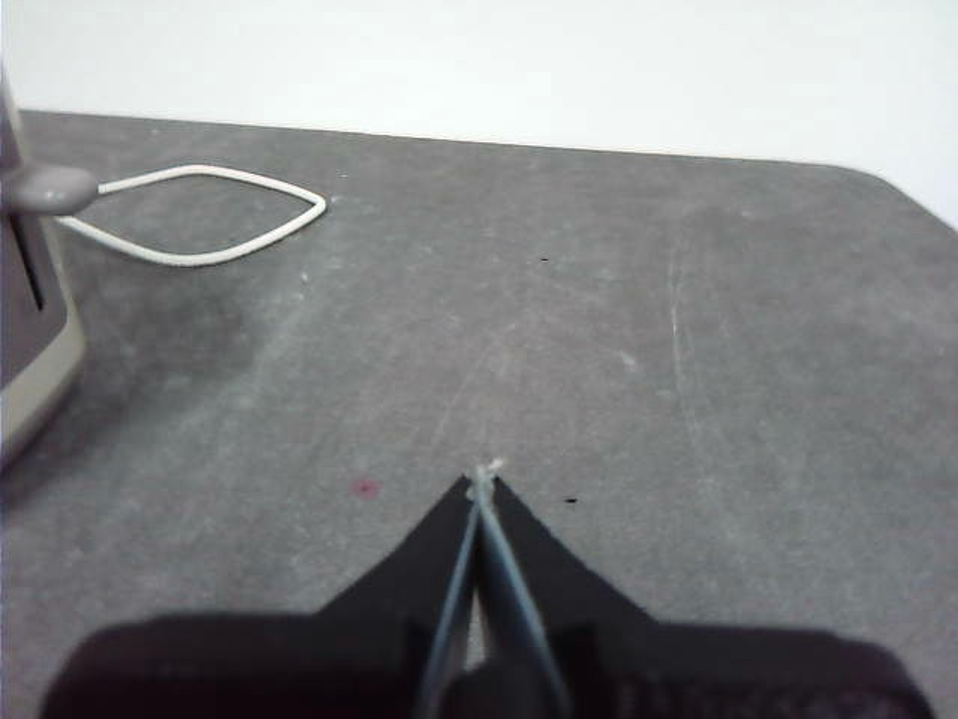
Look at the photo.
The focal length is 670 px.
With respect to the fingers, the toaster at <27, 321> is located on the left.
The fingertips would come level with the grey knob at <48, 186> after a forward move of 0.162 meters.
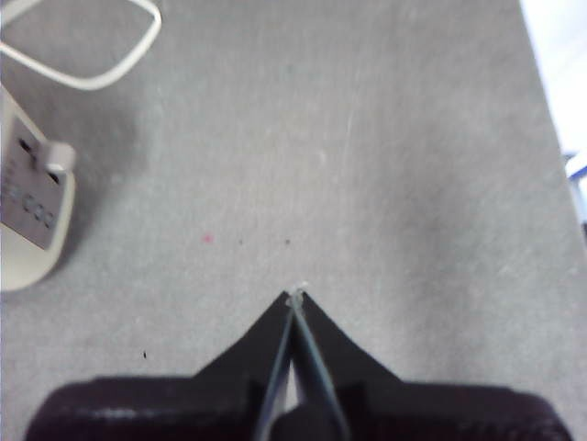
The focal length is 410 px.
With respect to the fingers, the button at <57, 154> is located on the left.
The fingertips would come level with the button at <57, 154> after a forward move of 0.218 meters.
